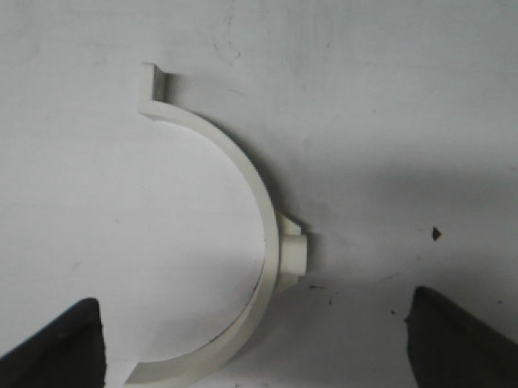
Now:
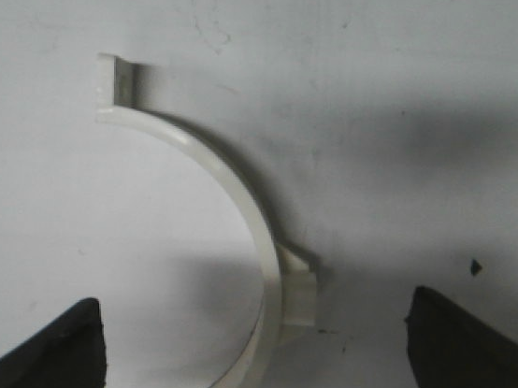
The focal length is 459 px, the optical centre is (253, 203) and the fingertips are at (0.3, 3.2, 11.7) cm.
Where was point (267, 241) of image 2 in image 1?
[269, 207]
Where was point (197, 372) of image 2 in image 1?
[209, 322]
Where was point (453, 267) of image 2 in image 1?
[418, 234]
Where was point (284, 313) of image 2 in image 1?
[280, 265]
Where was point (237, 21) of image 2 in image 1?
[245, 42]
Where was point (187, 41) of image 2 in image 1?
[207, 56]
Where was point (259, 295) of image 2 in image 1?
[261, 256]
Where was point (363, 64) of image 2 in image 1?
[342, 74]
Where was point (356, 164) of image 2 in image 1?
[339, 151]
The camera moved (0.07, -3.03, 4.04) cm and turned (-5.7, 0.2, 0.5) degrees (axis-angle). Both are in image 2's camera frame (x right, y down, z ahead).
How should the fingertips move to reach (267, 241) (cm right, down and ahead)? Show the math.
Match in image 1: (269, 207)
Lens distortion: small
Without the rotation = (269, 207) rotated by (5.7, -0.2, -0.5) degrees = (267, 161)
Parallax in y = 161 - 241 = -80 px
Pixels from centre = 161 - 203 = -42 px
Depth = (focal length * move down - pixels from centre * move ahead) / parallax = (459 * (-3.03) - (-42) * 4.04) / (-80) = (-1390.77 - (-169.68)) / (-80) = -1221.09 / (-80) = 15.3 cm
Right of the camera = (x - centre x) * depth / focal length = (267 - 253) * 15.3 / 459 = 0.5 cm
Down from the camera = (y - centre y) * depth / focal length = (241 - 203) * 15.3 / 459 = 1.3 cm
Offset = (right, down, depth) - fingertips = (0.5, 1.3, 15.3) - (0.3, 3.2, 11.7) = (0.2, -1.9, 3.6) cm
Between the fingers? no
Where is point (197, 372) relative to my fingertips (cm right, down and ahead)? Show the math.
Match in image 1: (209, 322)
Lens distortion: small
Without the rotation = (209, 322) rotated by (5.7, -0.2, -0.5) degrees = (209, 275)
Parallax in y = 275 - 372 = -97 px
Pixels from centre = 275 - 203 = 72 px
Depth = (focal length * move down - pixels from centre * move ahead) / parallax = (459 * (-3.03) - 72 * 4.04) / (-97) = (-1390.77 - 290.88) / (-97) = -1681.65 / (-97) = 17.3 cm
Right of the camera = (x - centre x) * depth / focal length = (197 - 253) * 17.3 / 459 = -2.1 cm
Down from the camera = (y - centre y) * depth / focal length = (372 - 203) * 17.3 / 459 = 6.4 cm
Offset = (right, down, depth) - fingertips = (-2.1, 6.4, 17.3) - (0.3, 3.2, 11.7) = (-2.4, 3.2, 5.6) cm
Between the fingers? no
